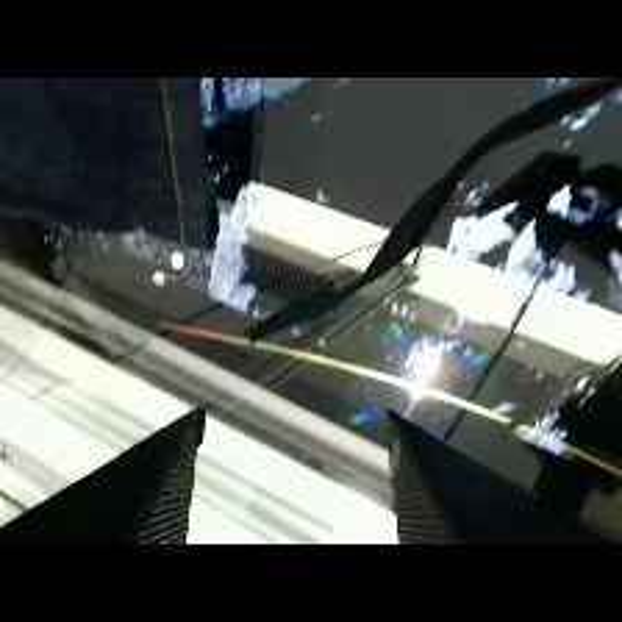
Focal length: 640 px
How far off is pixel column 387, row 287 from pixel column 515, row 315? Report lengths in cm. About 5.2 cm apart.
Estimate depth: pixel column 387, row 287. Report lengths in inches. Roughly 10.6 in.
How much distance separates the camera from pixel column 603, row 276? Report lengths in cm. 22.3 cm or so.
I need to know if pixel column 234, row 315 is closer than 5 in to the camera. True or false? false
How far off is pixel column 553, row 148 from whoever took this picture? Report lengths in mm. The depth is 216 mm.
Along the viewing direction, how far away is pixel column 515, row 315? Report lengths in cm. Somewhere near 24.5 cm.
